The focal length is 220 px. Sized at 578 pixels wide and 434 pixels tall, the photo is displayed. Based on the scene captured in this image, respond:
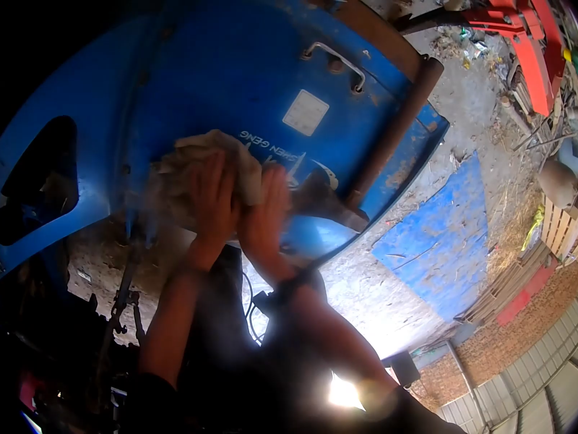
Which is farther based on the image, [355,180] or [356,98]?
[355,180]

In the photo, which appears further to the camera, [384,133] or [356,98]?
[384,133]

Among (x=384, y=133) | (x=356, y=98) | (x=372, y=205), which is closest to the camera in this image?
(x=356, y=98)

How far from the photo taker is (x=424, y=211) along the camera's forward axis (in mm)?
1259

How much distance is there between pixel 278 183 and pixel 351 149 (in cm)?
14.1

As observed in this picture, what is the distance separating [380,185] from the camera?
1.361 feet

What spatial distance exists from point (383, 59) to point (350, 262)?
1.277 metres

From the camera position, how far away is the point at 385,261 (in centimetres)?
148.2

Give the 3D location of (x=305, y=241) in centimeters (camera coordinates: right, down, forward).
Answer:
(5.3, 8.3, 74.1)

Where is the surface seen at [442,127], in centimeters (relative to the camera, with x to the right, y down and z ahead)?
(32.3, -19.3, 36.2)

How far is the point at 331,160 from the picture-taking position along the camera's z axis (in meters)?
0.375

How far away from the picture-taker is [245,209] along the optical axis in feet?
1.240

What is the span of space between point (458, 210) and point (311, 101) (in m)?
1.652

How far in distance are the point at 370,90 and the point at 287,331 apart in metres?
0.456

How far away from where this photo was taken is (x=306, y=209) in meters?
0.409

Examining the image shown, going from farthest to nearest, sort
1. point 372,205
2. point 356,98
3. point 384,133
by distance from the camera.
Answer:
1. point 372,205
2. point 384,133
3. point 356,98

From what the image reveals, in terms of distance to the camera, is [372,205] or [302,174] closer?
[302,174]

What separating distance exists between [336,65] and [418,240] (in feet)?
4.913

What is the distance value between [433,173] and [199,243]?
129.6 centimetres

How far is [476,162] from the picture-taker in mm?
1106

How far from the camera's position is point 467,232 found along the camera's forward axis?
1.579 meters

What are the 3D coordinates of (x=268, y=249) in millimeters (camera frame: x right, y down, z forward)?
(-36, 58, 392)

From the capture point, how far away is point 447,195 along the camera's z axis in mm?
1226
